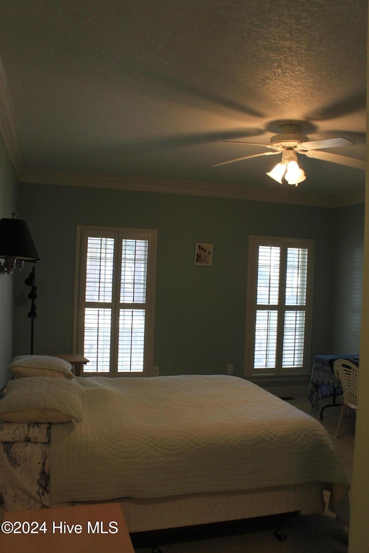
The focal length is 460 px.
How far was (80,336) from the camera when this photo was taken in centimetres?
518

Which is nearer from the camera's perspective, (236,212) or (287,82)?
(287,82)

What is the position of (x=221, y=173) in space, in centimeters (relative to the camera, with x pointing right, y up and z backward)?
(39, 109, -482)

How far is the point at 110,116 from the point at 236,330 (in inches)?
129

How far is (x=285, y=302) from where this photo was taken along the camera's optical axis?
5.82 meters

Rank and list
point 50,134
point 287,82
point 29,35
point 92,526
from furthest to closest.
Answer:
point 50,134 > point 287,82 > point 29,35 > point 92,526

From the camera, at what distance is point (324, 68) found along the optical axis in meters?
2.35

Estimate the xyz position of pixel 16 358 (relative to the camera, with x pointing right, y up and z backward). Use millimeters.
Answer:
(-1185, -579, -3211)

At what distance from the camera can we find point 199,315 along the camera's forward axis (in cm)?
555

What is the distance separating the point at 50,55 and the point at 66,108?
2.49 ft

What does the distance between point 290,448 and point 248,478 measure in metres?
0.30

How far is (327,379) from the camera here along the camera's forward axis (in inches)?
186

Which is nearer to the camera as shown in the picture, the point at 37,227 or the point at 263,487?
the point at 263,487

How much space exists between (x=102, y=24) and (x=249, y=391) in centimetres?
255

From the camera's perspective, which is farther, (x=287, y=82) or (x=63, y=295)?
(x=63, y=295)

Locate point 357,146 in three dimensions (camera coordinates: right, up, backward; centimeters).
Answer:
(142, 107, -373)

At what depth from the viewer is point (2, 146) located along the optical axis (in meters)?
3.43

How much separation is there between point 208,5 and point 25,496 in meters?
2.37

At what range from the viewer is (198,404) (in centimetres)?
301

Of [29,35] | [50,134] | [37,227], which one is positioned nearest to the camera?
[29,35]

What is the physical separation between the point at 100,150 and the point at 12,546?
331 cm

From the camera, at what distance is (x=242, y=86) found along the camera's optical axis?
8.49ft

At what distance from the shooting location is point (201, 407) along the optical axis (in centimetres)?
294
